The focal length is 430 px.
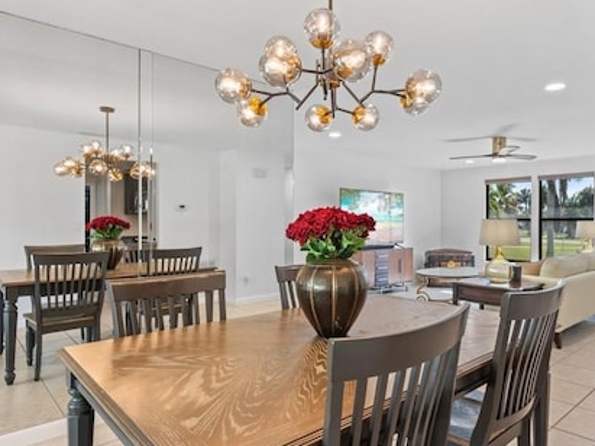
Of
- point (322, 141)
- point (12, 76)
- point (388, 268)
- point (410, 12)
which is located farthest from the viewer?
point (388, 268)

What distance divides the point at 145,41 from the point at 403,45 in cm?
157

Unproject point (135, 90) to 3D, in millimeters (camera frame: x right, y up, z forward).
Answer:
(-1083, 904, 3081)

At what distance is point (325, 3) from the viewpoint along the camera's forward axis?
7.00 feet

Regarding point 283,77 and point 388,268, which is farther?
point 388,268

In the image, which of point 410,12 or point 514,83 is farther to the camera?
point 514,83

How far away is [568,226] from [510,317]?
6701 mm

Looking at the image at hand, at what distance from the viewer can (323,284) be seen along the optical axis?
148 cm

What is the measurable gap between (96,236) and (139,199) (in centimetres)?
40

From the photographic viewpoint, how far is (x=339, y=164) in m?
7.21

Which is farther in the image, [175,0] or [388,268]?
[388,268]

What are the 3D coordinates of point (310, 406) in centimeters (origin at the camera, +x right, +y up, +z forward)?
(4, -44, 104)

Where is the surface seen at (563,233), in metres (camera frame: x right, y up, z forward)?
(4.53, -0.18, 6.74)

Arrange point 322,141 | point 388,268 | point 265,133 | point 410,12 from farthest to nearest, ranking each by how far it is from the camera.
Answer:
point 388,268, point 322,141, point 265,133, point 410,12

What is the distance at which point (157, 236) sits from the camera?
3.22m

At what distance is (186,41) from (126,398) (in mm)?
2203

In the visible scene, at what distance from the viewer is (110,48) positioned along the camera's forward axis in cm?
287

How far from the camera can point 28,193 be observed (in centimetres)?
278

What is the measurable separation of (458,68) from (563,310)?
8.00 feet

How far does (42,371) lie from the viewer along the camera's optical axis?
2.92m

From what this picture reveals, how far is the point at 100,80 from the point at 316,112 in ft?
5.30

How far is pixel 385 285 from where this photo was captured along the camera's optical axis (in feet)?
23.6

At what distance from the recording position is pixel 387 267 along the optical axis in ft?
23.7
